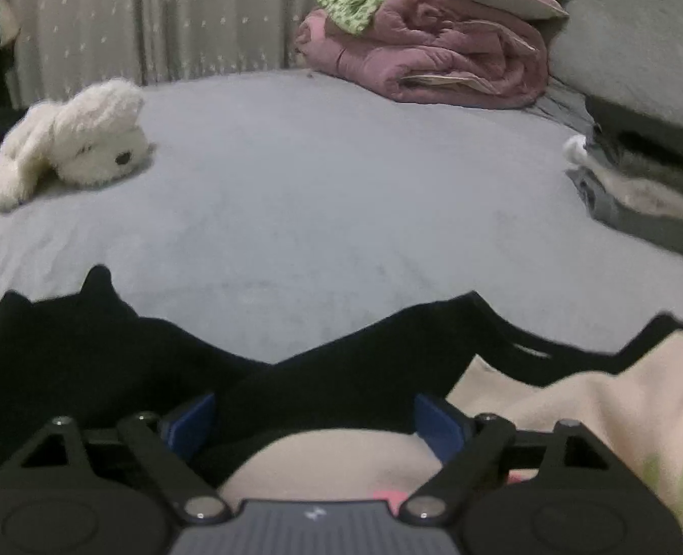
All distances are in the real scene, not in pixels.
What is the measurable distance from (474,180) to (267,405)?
358 mm

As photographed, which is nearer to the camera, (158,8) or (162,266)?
(162,266)

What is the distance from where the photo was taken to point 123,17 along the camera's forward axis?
1507 millimetres

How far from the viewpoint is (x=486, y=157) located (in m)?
0.481

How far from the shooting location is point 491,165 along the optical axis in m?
0.458

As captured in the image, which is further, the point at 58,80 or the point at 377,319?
the point at 58,80

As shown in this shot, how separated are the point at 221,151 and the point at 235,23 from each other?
77.78 inches

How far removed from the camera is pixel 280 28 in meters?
1.892

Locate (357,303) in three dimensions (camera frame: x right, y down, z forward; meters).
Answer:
(0.009, 0.015, 0.217)

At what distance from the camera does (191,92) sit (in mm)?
866

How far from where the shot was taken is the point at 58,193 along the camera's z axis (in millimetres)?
341

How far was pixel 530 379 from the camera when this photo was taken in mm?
166

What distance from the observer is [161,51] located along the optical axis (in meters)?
1.711

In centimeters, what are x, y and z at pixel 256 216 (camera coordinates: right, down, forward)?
(-6.7, -4.9, 29.5)

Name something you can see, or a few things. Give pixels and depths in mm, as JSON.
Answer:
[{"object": "grey bed sheet", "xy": [319, 179], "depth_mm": 365}, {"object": "white plush dog", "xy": [71, 143], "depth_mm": 321}, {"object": "rolled pink quilt", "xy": [445, 57], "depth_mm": 755}]

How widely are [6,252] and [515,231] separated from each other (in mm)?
459

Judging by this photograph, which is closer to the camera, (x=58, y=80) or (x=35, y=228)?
(x=35, y=228)

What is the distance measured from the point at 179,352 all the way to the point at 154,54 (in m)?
2.277
